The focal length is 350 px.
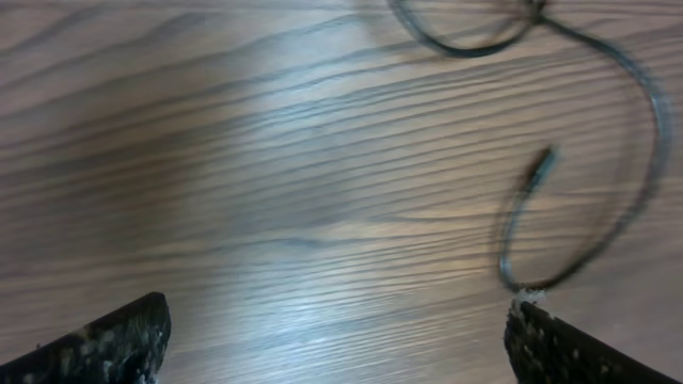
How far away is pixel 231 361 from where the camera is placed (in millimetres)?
222

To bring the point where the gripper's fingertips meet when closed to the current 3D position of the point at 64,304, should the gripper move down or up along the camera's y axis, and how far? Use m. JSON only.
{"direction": "down", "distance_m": 0.027}

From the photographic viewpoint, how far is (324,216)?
213mm

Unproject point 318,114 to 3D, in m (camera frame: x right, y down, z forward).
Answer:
(-0.014, -0.044, 0.197)

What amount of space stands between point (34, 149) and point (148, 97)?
0.191ft

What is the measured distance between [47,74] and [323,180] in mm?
143

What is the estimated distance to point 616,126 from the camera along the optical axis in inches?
10.16

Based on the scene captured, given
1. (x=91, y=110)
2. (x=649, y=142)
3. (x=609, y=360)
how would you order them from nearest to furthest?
1. (x=609, y=360)
2. (x=91, y=110)
3. (x=649, y=142)

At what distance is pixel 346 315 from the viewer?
23.7cm

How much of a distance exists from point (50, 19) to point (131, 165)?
0.234 ft

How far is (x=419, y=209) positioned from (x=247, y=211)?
0.111 m

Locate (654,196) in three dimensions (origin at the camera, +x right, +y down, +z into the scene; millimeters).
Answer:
(264, 4, 290)

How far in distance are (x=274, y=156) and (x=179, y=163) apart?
0.164 feet

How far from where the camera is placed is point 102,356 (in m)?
0.069

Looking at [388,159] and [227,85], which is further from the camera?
[388,159]

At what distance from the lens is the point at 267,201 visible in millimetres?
201

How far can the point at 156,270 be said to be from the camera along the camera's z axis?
194 millimetres

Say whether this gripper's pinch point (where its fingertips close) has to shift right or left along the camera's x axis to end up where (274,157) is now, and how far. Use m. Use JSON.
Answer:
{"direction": "left", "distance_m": 0.037}

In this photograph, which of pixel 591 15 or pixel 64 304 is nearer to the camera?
pixel 64 304

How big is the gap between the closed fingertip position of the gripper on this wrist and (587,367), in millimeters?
56

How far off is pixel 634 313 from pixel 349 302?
0.288 m

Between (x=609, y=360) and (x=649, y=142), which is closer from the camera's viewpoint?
(x=609, y=360)

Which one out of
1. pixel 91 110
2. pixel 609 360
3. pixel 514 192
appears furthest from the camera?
pixel 514 192

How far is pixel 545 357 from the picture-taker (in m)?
0.078

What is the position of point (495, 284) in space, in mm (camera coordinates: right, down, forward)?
(118, 71, 267)

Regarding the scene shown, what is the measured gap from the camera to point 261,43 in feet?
0.588

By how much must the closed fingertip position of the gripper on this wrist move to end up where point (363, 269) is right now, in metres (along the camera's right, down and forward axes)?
(0.015, 0.017, 0.135)
